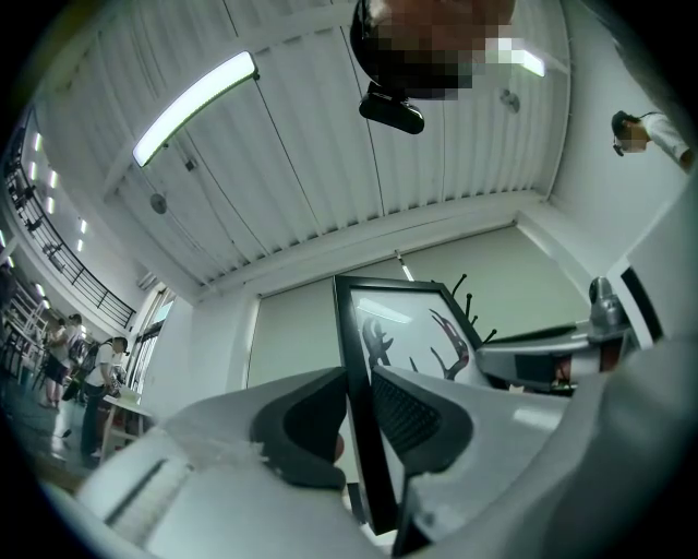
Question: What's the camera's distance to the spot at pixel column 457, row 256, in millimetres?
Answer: 1580 mm

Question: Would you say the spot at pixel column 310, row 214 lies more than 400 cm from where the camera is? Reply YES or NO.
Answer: NO

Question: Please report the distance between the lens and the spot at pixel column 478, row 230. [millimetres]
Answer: 1684 mm

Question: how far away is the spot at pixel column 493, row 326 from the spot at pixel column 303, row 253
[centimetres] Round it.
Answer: 193 cm

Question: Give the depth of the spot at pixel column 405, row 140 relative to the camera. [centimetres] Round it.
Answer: 119 cm

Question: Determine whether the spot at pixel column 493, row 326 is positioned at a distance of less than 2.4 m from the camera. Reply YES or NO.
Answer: YES

